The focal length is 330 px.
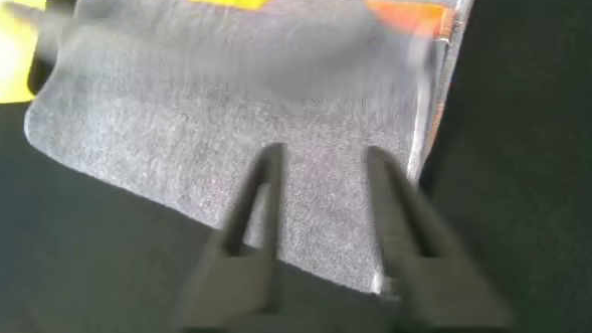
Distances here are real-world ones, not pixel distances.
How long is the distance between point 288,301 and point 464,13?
21.1cm

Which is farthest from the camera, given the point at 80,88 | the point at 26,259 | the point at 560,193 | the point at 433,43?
the point at 26,259

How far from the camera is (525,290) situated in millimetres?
171

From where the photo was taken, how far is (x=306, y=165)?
218mm

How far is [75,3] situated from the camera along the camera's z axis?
12.25 inches

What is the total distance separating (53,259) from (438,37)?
0.380 metres

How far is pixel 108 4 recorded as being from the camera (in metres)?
0.290

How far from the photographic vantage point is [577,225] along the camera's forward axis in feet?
0.540

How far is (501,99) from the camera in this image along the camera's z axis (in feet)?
0.595

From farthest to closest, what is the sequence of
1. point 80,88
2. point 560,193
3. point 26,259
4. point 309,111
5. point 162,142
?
point 26,259 → point 80,88 → point 162,142 → point 309,111 → point 560,193

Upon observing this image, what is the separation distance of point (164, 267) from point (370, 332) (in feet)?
0.546

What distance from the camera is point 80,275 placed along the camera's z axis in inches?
11.79

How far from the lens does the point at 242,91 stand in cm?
23.7

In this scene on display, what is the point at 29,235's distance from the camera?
330mm

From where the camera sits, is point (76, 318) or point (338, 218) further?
point (76, 318)

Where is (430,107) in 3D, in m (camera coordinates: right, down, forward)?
(0.079, -0.035, 0.191)

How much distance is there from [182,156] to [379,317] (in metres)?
0.181

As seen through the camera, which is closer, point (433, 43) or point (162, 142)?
point (433, 43)

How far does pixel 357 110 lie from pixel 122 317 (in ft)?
0.853

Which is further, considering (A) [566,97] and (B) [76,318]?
(B) [76,318]

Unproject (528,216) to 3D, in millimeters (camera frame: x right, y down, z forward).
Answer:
(126, 27, 173)

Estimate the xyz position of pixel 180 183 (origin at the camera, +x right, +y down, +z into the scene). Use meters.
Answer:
(-0.089, 0.013, 0.254)

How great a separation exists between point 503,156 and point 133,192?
0.269 meters
